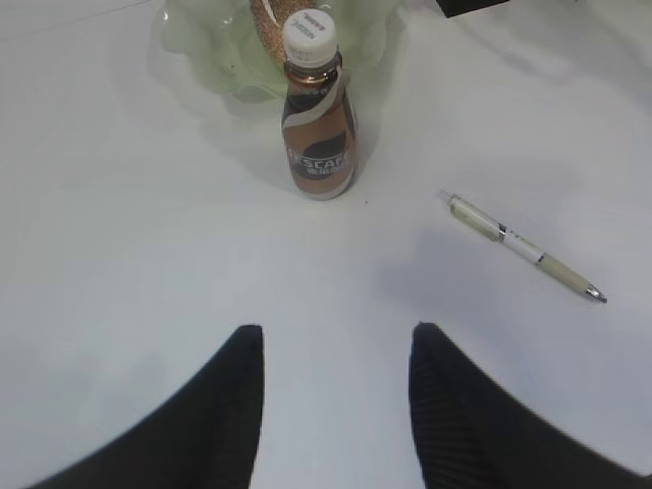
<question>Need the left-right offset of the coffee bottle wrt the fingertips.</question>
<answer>0.3 inches to the left</answer>
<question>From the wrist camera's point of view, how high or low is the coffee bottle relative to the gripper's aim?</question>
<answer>0.4 inches up</answer>
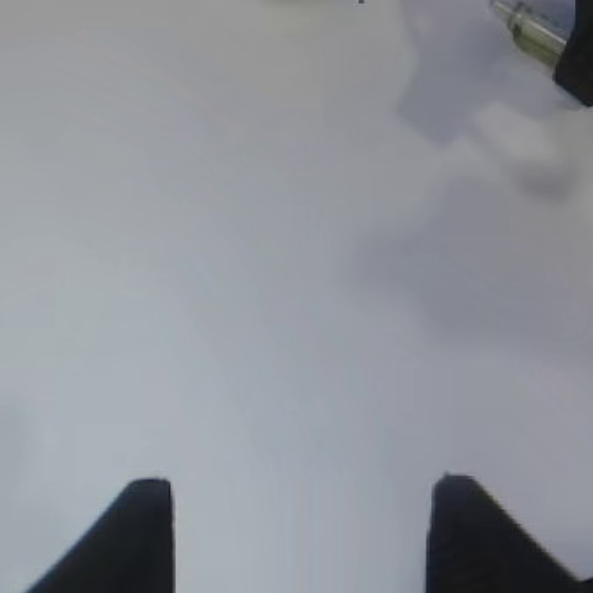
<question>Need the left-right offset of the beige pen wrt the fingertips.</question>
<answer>4.0 inches to the right</answer>
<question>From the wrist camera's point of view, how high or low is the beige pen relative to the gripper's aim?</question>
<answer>1.9 inches up</answer>
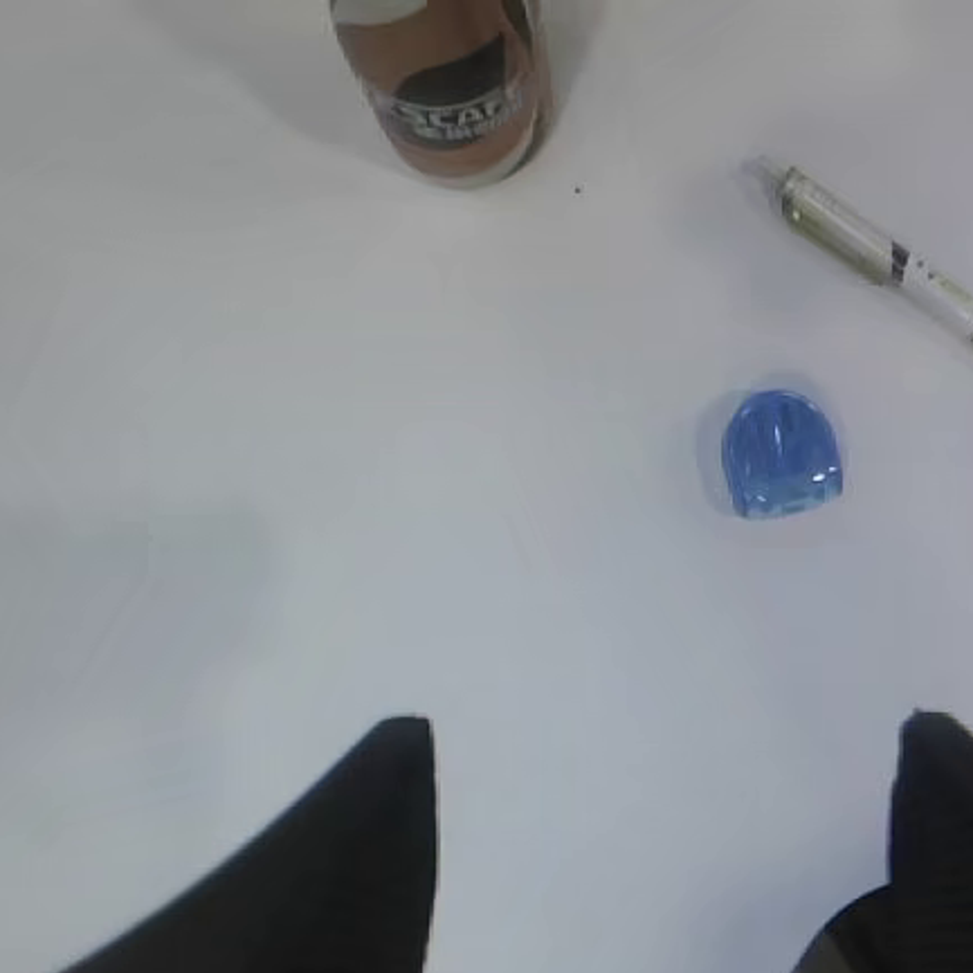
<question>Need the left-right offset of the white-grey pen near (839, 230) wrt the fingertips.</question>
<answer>2.4 inches to the right</answer>
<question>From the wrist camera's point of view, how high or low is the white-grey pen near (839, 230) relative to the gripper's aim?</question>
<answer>1.0 inches up</answer>
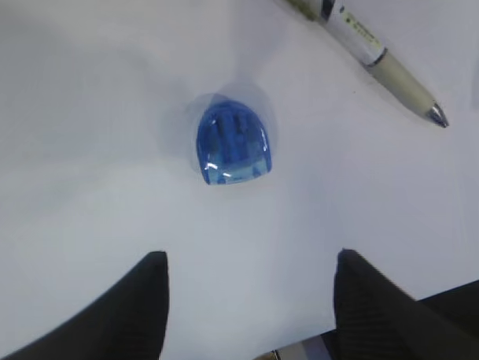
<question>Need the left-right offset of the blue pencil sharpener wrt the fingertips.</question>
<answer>0.3 inches to the left</answer>
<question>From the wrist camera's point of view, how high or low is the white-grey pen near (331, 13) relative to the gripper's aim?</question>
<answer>3.1 inches up</answer>
